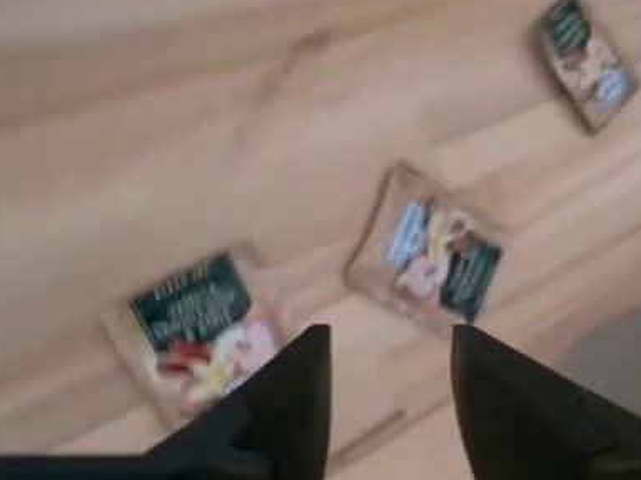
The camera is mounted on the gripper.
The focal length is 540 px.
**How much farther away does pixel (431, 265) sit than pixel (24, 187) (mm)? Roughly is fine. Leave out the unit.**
58

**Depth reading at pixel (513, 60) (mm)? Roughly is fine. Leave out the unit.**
298

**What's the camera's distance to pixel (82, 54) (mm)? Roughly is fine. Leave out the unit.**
213

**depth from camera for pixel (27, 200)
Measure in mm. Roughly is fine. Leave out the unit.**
201

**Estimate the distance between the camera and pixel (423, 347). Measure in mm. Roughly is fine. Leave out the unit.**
260

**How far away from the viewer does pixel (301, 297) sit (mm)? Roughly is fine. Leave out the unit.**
238

